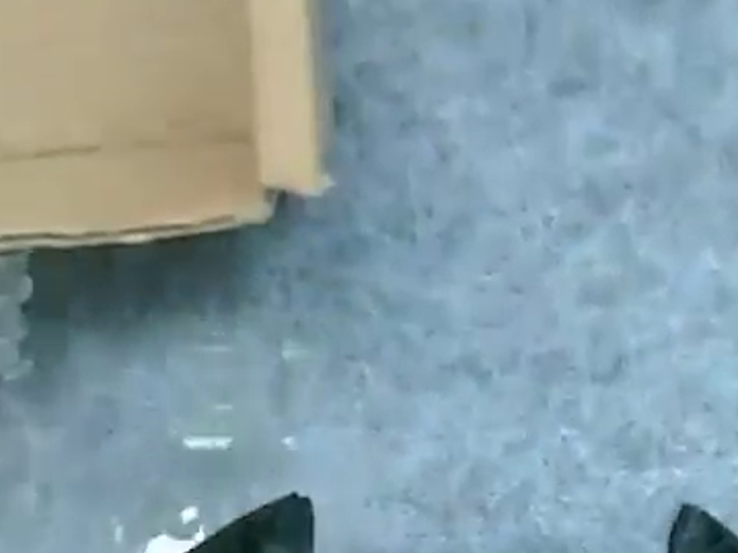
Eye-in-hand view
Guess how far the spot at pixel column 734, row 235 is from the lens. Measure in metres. Looking through the camera, the spot at pixel column 734, row 235 is about 0.137 m away.
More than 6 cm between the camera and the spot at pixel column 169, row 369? Yes
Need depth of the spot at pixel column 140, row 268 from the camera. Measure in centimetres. From the viewpoint of this photo, the spot at pixel column 140, row 268 is 14.3 cm away.
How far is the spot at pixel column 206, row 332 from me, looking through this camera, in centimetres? The distance between the lens and the spot at pixel column 206, row 332 is 14.6 cm.
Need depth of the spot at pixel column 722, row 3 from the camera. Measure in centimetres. The spot at pixel column 722, row 3 has a depth from the camera of 12.9 cm.
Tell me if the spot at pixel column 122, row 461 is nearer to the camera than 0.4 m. Yes
